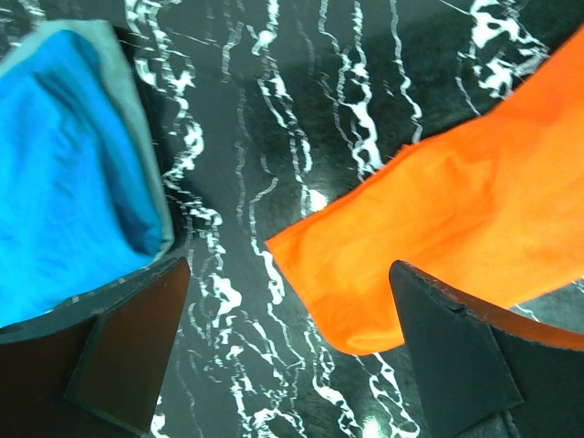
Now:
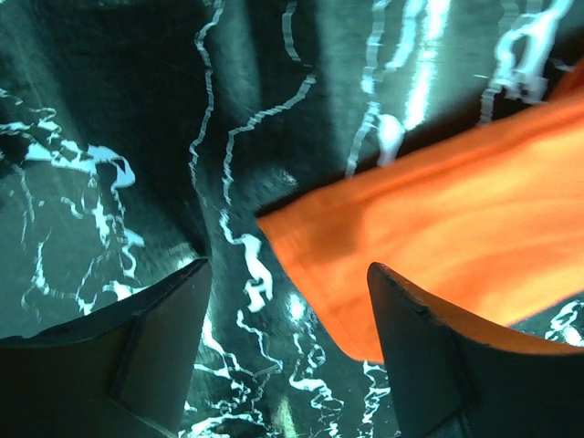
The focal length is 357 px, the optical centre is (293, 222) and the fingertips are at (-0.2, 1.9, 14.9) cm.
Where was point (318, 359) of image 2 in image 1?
[330, 365]
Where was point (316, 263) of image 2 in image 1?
[295, 267]
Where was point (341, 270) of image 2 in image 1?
[309, 272]
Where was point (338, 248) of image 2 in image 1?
[302, 257]
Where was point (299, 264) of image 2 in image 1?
[287, 268]
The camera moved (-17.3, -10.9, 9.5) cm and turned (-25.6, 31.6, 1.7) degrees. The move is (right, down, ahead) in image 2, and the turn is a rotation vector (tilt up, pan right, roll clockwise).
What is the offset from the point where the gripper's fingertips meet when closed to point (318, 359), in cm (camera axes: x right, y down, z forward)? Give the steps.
Same point in image 1: (330, 365)
Lens distortion: small
Without the rotation = (330, 365) rotated by (25.6, -31.6, -1.7) degrees = (125, 202)
Parallax in x = 125 - 318 = -193 px
Pixels from centre = 125 - 293 = -168 px
Depth = (focal length × move right - pixels from centre × move ahead) / parallax = (357 × (-17.3) - (-168) × 9.5) / (-193) = (-6176.1 - (-1596)) / (-193) = -4580.1 / (-193) = 23.7 cm
Right of the camera = (x - centre x) × depth / focal length = (318 - 293) × 23.7 / 357 = 1.7 cm
Down from the camera = (y - centre y) × depth / focal length = (359 - 222) × 23.7 / 357 = 9.1 cm
Offset = (right, down, depth) - fingertips = (1.7, 9.1, 23.7) - (-0.2, 1.9, 14.9) = (1.9, 7.2, 8.8) cm
Would closing now pinch that exact spot? no
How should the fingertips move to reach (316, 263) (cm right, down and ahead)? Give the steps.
Same point in image 1: (295, 267)
Lens distortion: small
Without the rotation = (295, 267) rotated by (25.6, -31.6, -1.7) degrees = (65, 95)
Parallax in x = 65 - 316 = -251 px
Pixels from centre = 65 - 293 = -228 px
Depth = (focal length × move right - pixels from centre × move ahead) / parallax = (357 × (-17.3) - (-228) × 9.5) / (-251) = (-6176.1 - (-2166)) / (-251) = -4010.1 / (-251) = 16.0 cm
Right of the camera = (x - centre x) × depth / focal length = (316 - 293) × 16.0 / 357 = 1.0 cm
Down from the camera = (y - centre y) × depth / focal length = (263 - 222) × 16.0 / 357 = 1.8 cm
Offset = (right, down, depth) - fingertips = (1.0, 1.8, 16.0) - (-0.2, 1.9, 14.9) = (1.2, -0.1, 1.1) cm
Would closing now pinch that exact spot? maybe
